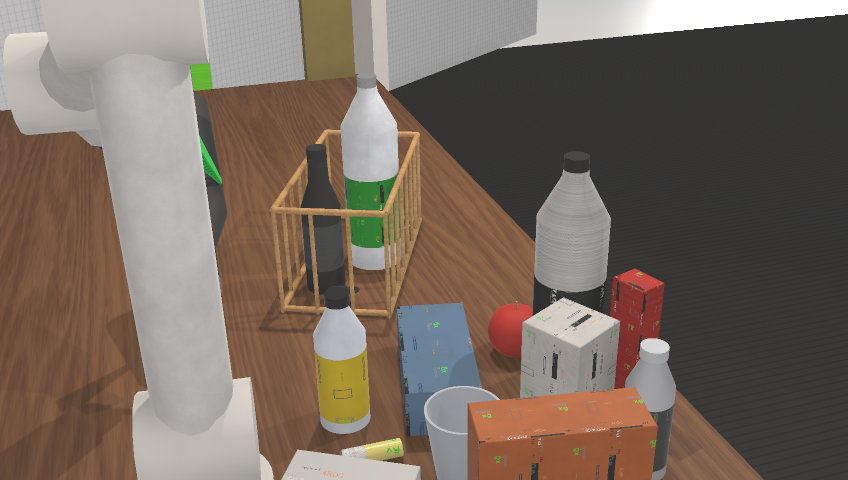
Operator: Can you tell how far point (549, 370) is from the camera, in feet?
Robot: ~3.2 ft
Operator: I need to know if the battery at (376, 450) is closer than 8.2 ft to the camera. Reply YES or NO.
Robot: YES
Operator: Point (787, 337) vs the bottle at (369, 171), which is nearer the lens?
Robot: the bottle at (369, 171)
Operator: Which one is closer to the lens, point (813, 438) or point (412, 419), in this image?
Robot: point (412, 419)
